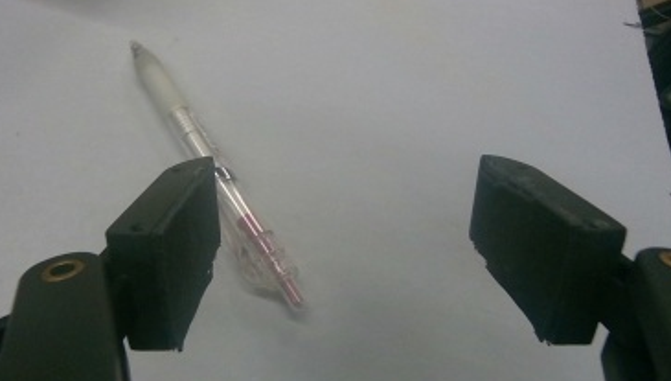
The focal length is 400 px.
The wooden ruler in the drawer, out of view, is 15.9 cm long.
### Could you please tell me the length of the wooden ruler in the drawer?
The wooden ruler in the drawer is 15.9 cm long.

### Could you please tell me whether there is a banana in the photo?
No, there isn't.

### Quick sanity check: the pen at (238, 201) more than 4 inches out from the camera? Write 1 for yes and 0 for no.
1

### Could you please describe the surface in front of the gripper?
It is a plain, flat, whitish surface.

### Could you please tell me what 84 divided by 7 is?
84 divided by 7 is 12.

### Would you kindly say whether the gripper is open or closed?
The gripper is open, with a wide gap between its two dark fingers.

